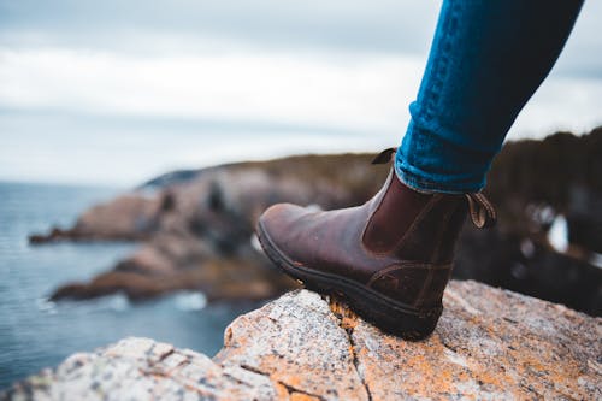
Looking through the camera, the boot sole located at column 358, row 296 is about 67.9 cm away.
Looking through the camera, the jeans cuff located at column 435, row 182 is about 56.7 cm away.
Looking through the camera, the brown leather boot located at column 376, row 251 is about 67.1 cm away.
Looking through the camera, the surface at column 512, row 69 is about 47.9 cm away.
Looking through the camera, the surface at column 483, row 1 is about 46.1 cm away.
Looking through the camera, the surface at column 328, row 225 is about 73.3 cm away.
